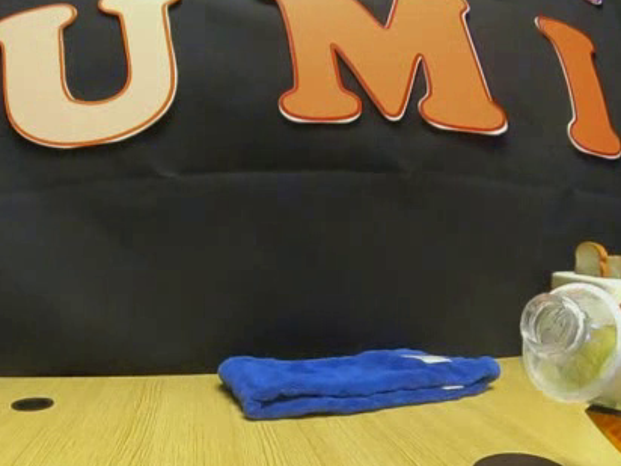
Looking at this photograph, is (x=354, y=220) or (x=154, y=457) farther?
(x=354, y=220)

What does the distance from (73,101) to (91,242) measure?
26.1cm

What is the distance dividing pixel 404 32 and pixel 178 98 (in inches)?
15.88

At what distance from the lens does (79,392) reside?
57.8cm

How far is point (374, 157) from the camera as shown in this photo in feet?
2.393

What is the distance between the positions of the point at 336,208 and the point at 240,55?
29.8cm

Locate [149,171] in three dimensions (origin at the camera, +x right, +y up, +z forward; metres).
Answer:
(-0.226, 0.106, 0.675)

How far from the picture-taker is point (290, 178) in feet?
2.325

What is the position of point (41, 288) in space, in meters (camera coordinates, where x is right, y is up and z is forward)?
(-0.398, -0.088, 0.632)

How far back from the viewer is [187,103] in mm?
692

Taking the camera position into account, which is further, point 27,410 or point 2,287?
point 2,287

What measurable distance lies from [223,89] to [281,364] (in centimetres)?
45.7

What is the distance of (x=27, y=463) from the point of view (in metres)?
0.338

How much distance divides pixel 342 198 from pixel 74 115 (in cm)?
42.6

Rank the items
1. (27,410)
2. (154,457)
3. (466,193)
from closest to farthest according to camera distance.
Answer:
1. (154,457)
2. (27,410)
3. (466,193)

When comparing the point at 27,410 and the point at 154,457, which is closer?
the point at 154,457

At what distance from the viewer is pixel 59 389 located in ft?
1.927

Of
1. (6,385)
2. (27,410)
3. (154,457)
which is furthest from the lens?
(6,385)

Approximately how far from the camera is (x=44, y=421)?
0.453 meters

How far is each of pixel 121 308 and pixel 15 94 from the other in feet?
1.444

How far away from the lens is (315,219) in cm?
71.3

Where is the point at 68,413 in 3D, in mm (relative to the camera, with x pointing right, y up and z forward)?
(-285, -250, 491)

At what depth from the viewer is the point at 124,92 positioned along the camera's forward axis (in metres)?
0.682
